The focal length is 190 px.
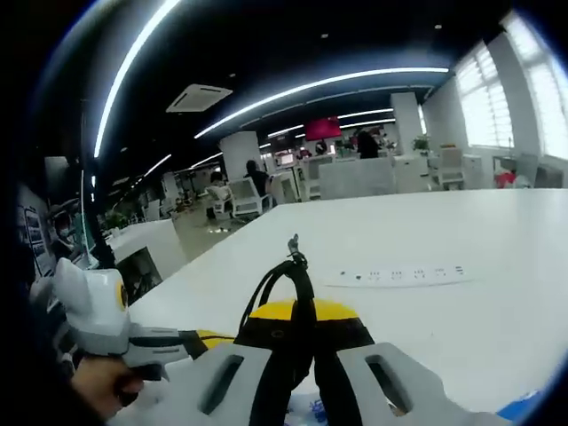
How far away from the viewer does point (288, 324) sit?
82 mm

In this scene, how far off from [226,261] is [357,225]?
0.400 m

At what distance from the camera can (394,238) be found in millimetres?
433

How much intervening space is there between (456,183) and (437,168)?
41.7 cm

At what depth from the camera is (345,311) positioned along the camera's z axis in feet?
0.305

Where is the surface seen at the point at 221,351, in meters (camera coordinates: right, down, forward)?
(-0.030, 0.051, 0.053)

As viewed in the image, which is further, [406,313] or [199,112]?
[199,112]

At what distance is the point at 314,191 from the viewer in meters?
2.564

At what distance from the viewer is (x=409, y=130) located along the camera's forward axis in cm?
419.5

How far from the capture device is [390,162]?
39.49 inches

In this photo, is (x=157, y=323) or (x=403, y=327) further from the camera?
(x=157, y=323)

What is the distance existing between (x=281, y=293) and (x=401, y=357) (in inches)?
11.98

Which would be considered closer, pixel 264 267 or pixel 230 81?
pixel 264 267

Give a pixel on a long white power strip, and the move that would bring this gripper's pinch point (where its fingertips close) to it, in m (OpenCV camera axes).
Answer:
[404,275], offset (0.175, 0.051, 0.167)

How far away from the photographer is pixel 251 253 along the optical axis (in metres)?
0.523

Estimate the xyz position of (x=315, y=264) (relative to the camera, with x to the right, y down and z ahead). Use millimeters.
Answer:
(30, 104, 407)

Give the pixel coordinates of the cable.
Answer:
(284, 271)

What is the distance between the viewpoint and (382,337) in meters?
0.192
